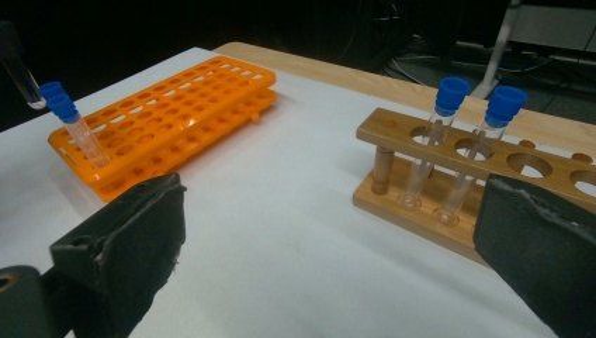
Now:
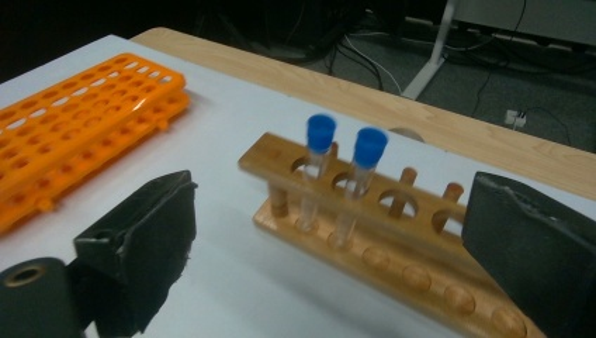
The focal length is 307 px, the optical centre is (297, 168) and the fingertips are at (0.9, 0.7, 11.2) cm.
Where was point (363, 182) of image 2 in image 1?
[489, 145]
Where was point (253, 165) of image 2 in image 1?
[372, 132]
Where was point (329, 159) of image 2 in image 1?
[448, 128]
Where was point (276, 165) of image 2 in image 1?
[394, 132]
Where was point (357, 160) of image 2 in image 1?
[488, 119]
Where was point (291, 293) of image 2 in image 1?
[398, 264]
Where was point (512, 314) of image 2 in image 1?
out of view
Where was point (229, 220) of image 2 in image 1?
[328, 199]
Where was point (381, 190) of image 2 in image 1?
[508, 153]
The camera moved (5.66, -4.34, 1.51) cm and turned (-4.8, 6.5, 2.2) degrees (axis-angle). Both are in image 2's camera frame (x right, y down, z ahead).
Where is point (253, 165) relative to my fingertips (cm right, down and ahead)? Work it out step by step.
In image 1: (372, 132)
Lens distortion: small
Without the rotation = (372, 132) rotated by (4.8, -6.5, -2.2) degrees = (335, 104)
Disparity in x = 335 - 253 = 82 px
Pixels from centre = 335 - 297 = 38 px
Depth = (focal length * move right - pixels from centre * move ahead) / disparity = (307 * 5.66 - 38 * 1.51) / 82 = (1737.62 - 57.38) / 82 = 1680.24 / 82 = 20.5 cm
Right of the camera = (x - centre x) * depth / focal length = (253 - 297) * 20.5 / 307 = -2.9 cm
Down from the camera = (y - centre y) * depth / focal length = (165 - 168) * 20.5 / 307 = -0.2 cm
From the fingertips = (right, down, depth) - fingertips = (-2.9, -0.2, 20.5) - (0.9, 0.7, 11.2) = (-3.8, -0.9, 9.3) cm
Between the fingers? no
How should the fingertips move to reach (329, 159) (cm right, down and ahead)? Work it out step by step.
In image 1: (448, 128)
Lens distortion: small
Without the rotation = (448, 128) rotated by (4.8, -6.5, -2.2) degrees = (407, 99)
Disparity in x = 407 - 329 = 78 px
Pixels from centre = 407 - 297 = 110 px
Depth = (focal length * move right - pixels from centre * move ahead) / disparity = (307 * 5.66 - 110 * 1.51) / 78 = (1737.62 - 166.1) / 78 = 1571.52 / 78 = 20.1 cm
Right of the camera = (x - centre x) * depth / focal length = (329 - 297) * 20.1 / 307 = 2.1 cm
Down from the camera = (y - centre y) * depth / focal length = (159 - 168) * 20.1 / 307 = -0.6 cm
From the fingertips = (right, down, depth) - fingertips = (2.1, -0.6, 20.1) - (0.9, 0.7, 11.2) = (1.2, -1.3, 8.9) cm
Between the fingers? no
